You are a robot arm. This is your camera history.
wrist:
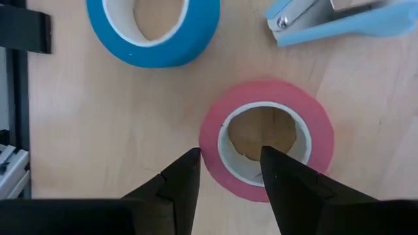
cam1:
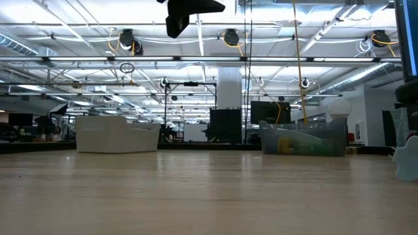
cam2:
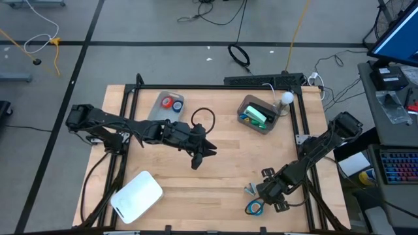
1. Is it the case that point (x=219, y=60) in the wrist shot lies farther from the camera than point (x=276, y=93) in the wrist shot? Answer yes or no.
yes
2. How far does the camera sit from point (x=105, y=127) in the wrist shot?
144 millimetres
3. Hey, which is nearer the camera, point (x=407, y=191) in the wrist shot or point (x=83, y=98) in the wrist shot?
point (x=407, y=191) in the wrist shot
